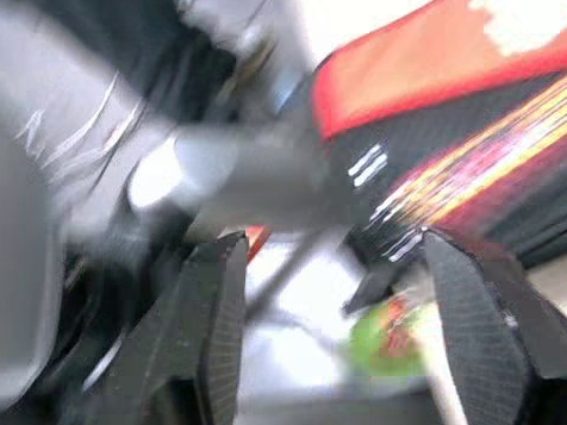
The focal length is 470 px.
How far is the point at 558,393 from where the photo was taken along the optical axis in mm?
61

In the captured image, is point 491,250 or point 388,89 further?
point 388,89

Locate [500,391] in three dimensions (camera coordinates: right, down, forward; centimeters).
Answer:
(3.3, 2.7, 7.0)

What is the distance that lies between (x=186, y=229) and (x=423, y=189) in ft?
0.871

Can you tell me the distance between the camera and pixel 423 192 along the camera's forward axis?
0.171 metres

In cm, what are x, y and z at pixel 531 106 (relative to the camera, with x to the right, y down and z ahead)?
(8.6, -3.7, 15.9)

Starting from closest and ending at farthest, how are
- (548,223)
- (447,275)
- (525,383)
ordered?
(525,383) → (447,275) → (548,223)

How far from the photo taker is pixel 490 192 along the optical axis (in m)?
0.157

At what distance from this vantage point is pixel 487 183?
0.519ft

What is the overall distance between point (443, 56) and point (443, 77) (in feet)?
0.036

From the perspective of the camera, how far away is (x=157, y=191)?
390 millimetres

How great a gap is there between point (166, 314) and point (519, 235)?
0.402 feet

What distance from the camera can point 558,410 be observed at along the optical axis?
63mm

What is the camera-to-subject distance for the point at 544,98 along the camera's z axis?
0.518 ft

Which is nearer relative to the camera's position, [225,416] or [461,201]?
[225,416]

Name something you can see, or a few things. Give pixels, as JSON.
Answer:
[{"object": "green tag", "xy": [387, 337]}]

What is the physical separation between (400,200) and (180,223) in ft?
0.843

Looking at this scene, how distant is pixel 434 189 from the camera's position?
0.554 feet
